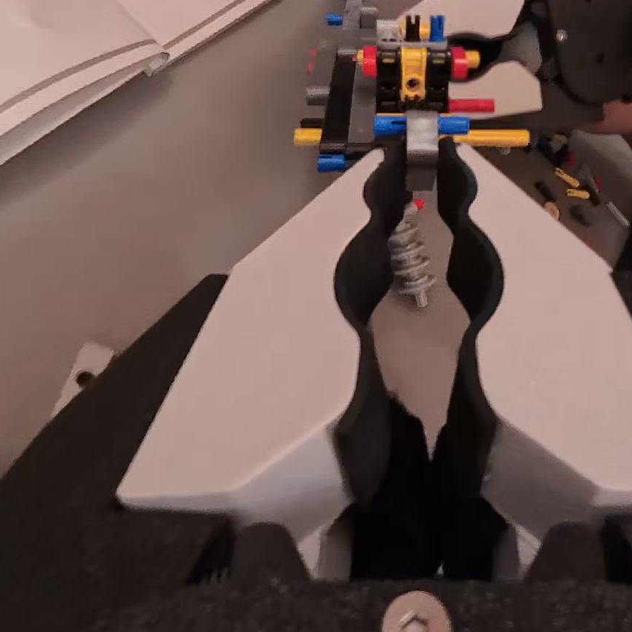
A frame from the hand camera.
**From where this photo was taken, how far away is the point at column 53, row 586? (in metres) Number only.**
0.067

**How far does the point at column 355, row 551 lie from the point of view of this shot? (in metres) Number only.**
0.222

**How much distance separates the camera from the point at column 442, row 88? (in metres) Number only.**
0.154

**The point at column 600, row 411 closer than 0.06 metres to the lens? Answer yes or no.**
no

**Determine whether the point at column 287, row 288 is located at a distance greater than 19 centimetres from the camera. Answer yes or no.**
no

